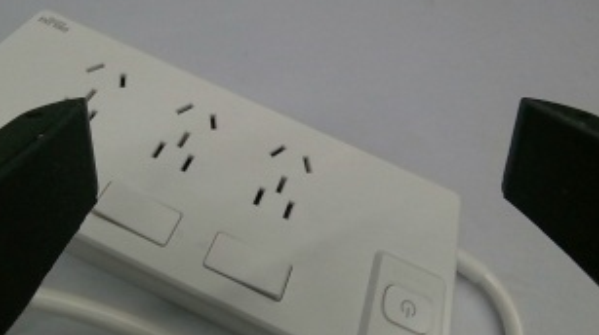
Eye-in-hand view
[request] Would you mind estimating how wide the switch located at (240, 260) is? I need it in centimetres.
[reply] 1.3 cm
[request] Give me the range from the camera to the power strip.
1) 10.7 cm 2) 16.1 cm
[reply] 2
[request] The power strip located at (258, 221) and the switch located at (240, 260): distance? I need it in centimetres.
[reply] 1.6 cm
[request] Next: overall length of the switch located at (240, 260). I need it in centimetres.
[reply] 2.9 cm
